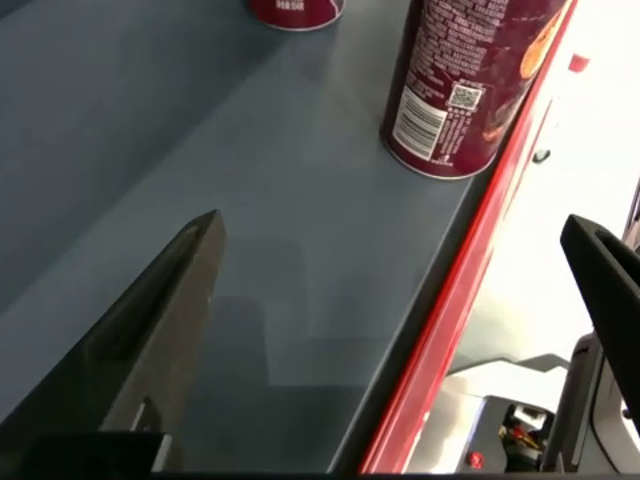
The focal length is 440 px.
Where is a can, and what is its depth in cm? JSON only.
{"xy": [475, 46], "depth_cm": 17.7}
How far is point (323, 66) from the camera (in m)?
0.26
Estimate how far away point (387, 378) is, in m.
0.18
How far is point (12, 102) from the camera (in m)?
0.23
